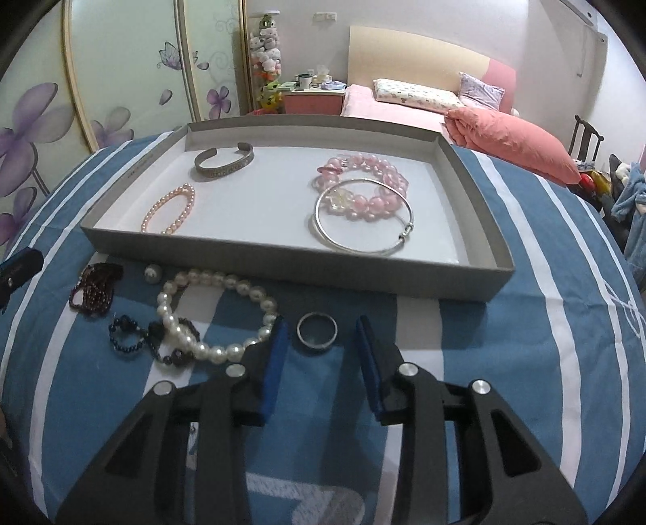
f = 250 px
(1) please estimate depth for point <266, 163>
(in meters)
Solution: 0.234
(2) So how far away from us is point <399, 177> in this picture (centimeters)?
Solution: 20.4
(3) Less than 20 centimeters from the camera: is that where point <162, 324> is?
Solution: Yes
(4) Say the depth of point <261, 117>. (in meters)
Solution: 0.254
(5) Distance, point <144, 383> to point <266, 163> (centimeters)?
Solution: 21.9
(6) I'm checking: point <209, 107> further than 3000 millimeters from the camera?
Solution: No
